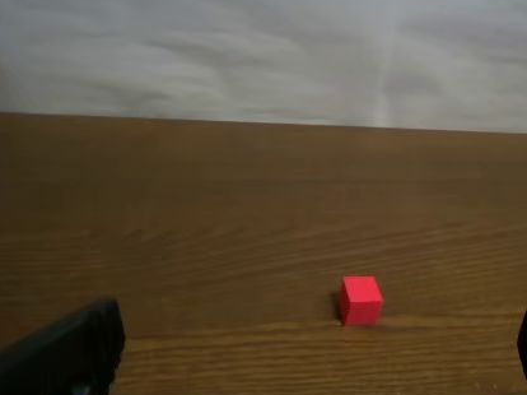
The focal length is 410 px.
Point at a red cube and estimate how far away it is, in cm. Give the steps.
Pixel: (359, 300)
Edges: (361, 277), (361, 324)
Size in the image = 324 - 277 = 47 px
Real size: about 3.6 cm
Depth = focal length * real size / size in the image = 410 * 3.6 / 47 = 31.4 cm
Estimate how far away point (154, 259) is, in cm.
36.1
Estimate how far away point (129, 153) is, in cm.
51.3
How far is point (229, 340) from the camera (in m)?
0.297
